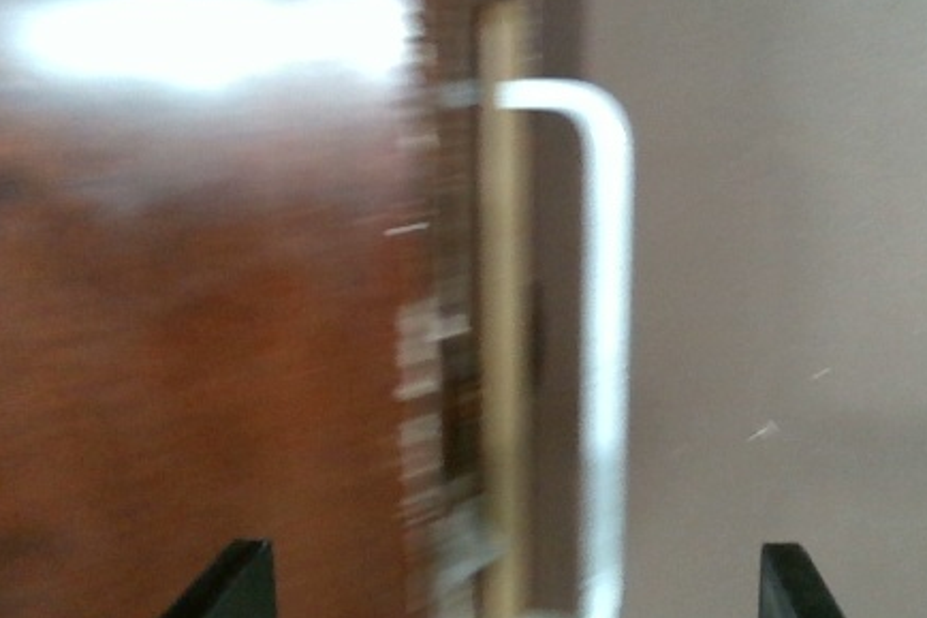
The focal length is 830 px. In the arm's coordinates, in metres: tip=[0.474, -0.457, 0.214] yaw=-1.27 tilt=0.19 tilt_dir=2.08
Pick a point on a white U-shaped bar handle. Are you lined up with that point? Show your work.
White U-shaped bar handle: at (607, 210)
Going straight down, the gripper lands at: (634, 346)
Error right in the image ≈ 0.009 m (measured in the arm's xy plane; from this camera angle, the point appears left of the landing spot)
Error up in the image ≈ 0.070 m
Image right, in the arm's axes = (cos(yaw), sin(yaw)) = (cos(-1.27), sin(-1.27)) = (0.296, -0.955)
Image up, in the arm's axes = (-sin(yaw), cos(yaw)) = (0.955, 0.296)
Move = error right × image right + error up × image up = 0.009 × (0.296, -0.955) + 0.070 × (0.955, 0.296) = (0.070, 0.012) m
Goal = tip + move = (0.474, -0.457) + (0.070, 0.012) = (0.544, -0.445) m
Distance to move = √(0.070² + 0.012²) = 0.071 m
Lined up (within 0.02 m)? 0.071 ≥ 0.02, so no
